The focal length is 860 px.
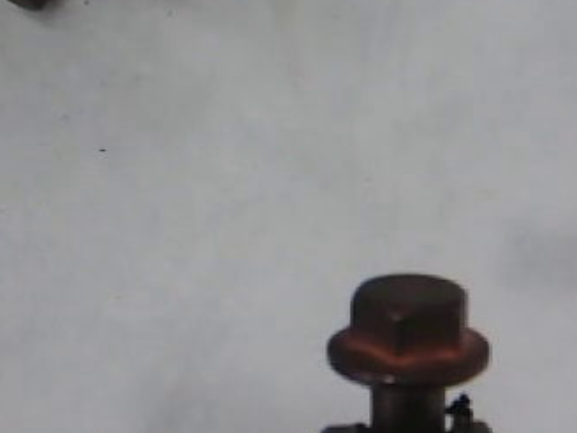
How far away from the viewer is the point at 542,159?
319 millimetres

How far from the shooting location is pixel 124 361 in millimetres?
331

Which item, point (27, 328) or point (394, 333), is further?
point (27, 328)

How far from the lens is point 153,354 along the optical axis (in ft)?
1.082

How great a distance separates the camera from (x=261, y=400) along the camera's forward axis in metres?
0.324

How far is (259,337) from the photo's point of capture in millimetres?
326

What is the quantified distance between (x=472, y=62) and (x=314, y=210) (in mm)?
83

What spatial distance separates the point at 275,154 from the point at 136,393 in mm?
102

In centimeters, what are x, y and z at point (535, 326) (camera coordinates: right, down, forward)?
(9.2, 4.1, 31.5)

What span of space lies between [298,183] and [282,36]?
5.7 centimetres

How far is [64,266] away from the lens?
1.102 ft

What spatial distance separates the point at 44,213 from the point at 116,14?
0.261ft

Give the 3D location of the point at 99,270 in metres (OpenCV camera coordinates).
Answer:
(-0.069, 0.020, 0.335)

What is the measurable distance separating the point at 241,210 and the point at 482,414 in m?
0.118

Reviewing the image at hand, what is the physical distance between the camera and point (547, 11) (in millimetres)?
324

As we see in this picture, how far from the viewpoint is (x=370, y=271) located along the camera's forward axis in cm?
32.3

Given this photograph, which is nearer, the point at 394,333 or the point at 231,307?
the point at 394,333

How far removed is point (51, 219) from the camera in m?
0.338

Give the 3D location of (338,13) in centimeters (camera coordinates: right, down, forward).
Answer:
(1.9, -7.8, 33.3)

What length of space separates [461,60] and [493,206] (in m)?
0.057
